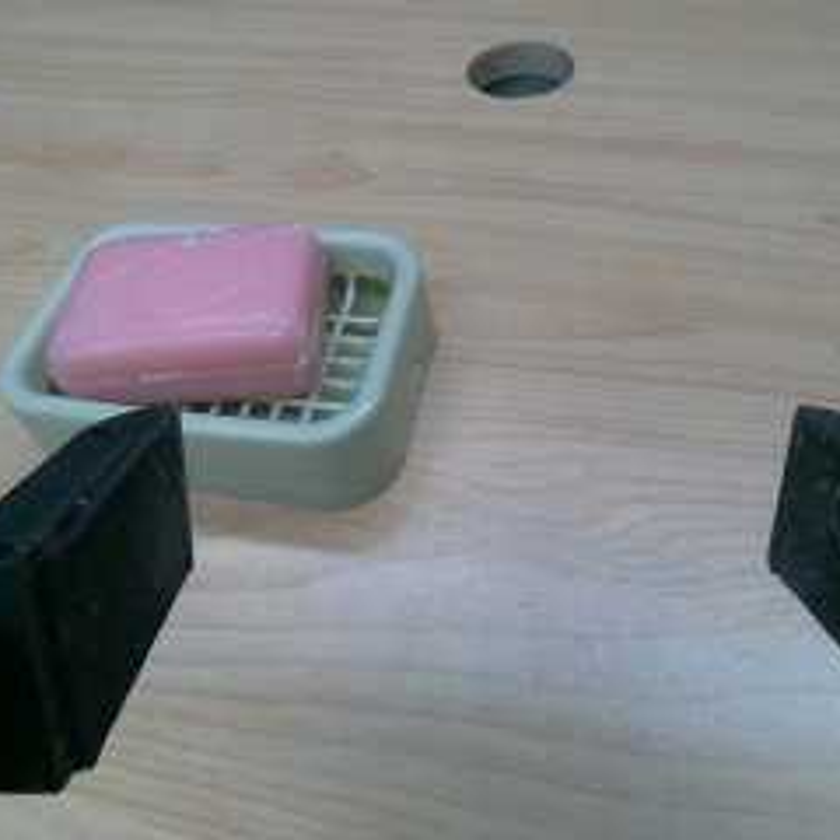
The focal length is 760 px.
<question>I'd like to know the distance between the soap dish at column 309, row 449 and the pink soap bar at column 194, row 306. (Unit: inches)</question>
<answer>They're about 2.2 inches apart.</answer>
